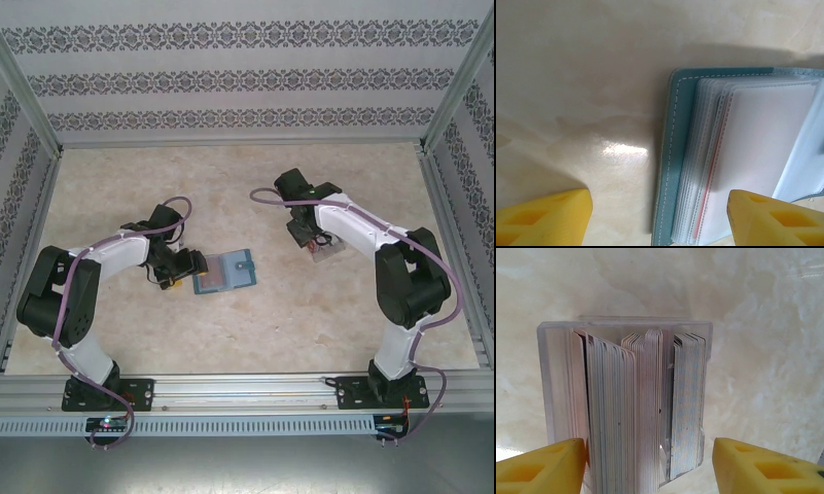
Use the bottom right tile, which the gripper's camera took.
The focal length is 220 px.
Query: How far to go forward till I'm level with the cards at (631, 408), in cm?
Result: about 1.0 centimetres
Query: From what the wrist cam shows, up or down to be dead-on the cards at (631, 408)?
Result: up
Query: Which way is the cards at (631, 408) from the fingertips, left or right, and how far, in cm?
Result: left 0.8 centimetres
